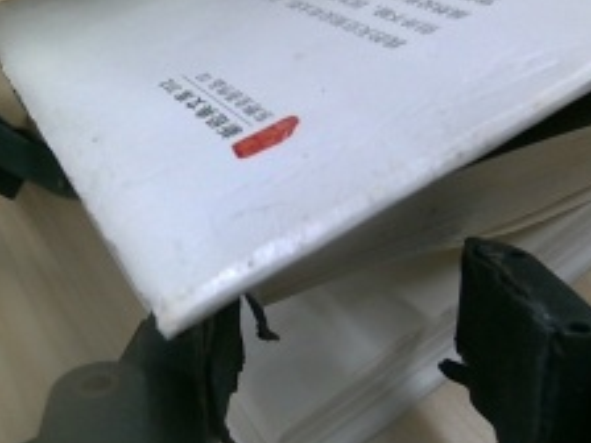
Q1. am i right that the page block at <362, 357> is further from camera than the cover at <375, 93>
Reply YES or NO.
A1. YES

